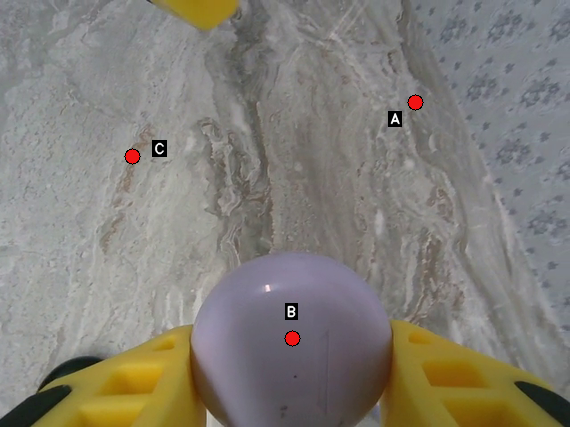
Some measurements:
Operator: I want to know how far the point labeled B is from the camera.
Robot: 3.0 inches
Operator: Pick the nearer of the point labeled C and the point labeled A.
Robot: the point labeled C
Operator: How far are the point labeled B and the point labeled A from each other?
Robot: 20.5 inches
